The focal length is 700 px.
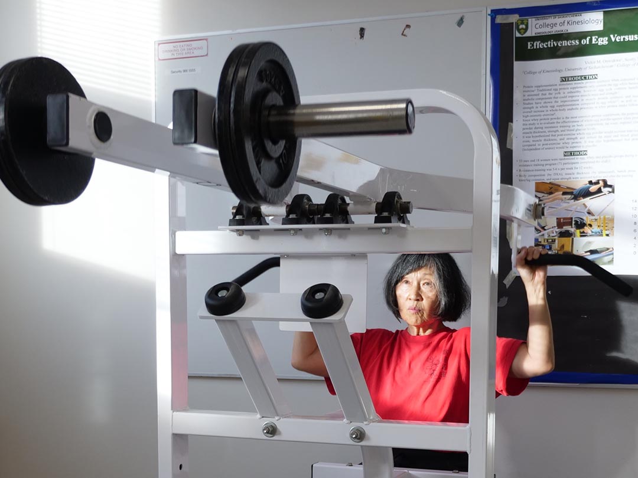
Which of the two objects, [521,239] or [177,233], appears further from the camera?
[521,239]

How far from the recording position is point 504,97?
2.31 meters

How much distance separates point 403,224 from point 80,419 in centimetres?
205

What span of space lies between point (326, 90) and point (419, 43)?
1.17ft

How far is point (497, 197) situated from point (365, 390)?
0.40 meters

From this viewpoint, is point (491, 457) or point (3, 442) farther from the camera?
point (3, 442)

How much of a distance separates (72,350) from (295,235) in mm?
1828

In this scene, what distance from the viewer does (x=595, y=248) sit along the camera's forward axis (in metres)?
2.23

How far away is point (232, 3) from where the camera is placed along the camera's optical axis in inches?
102

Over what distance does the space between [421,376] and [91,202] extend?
5.00 ft

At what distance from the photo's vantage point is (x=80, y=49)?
2771 millimetres

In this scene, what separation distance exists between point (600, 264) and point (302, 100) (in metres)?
1.33

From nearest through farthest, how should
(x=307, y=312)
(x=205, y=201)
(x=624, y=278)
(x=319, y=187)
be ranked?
1. (x=307, y=312)
2. (x=319, y=187)
3. (x=624, y=278)
4. (x=205, y=201)

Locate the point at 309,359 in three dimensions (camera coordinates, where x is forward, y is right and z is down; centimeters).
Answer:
(194, -3, 33)

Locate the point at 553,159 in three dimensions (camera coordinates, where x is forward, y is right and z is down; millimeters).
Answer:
(2271, 759, -259)

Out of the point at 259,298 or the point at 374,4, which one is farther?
the point at 374,4

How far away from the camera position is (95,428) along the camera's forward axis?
274cm

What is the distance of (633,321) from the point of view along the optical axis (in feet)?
7.22

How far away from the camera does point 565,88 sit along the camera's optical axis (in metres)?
2.27

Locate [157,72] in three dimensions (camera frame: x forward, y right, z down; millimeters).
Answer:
(2652, -610, -630)

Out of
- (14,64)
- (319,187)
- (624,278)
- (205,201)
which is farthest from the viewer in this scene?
(205,201)

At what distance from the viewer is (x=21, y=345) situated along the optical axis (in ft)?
9.30

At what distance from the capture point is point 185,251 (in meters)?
1.31
